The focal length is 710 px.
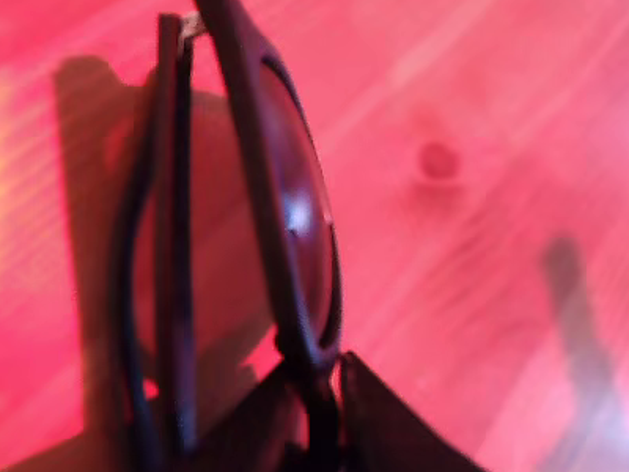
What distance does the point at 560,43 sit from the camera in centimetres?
23.7

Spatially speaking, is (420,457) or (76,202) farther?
(76,202)

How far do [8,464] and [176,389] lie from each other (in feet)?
0.097

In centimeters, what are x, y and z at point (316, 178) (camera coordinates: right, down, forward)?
(0.0, -1.2, 14.4)

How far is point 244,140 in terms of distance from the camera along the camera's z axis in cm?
10.3

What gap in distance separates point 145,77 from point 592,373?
0.557 feet

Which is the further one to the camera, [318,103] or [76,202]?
[318,103]

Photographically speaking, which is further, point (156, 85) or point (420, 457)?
point (156, 85)

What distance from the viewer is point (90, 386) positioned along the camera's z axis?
0.418 feet

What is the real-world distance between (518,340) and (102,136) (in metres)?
0.134

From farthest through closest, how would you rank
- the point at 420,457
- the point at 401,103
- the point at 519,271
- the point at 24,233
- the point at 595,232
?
the point at 595,232 > the point at 519,271 > the point at 401,103 > the point at 24,233 > the point at 420,457

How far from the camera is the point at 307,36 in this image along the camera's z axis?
166 mm

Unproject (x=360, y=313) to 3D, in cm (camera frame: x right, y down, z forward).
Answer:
(1.1, 1.9, 17.0)

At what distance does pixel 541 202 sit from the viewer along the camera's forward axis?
22.2 cm

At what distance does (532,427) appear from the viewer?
20.9 cm

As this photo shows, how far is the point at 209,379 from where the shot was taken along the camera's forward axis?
0.469 ft

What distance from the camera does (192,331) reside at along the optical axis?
128 millimetres

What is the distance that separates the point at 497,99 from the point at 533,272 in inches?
2.08

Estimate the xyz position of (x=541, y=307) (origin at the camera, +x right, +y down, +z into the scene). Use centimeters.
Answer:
(6.8, 2.1, 21.7)

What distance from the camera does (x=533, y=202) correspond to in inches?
8.64

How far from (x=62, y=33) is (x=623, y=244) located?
0.200 metres

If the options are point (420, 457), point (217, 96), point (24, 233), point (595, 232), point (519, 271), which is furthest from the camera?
point (595, 232)
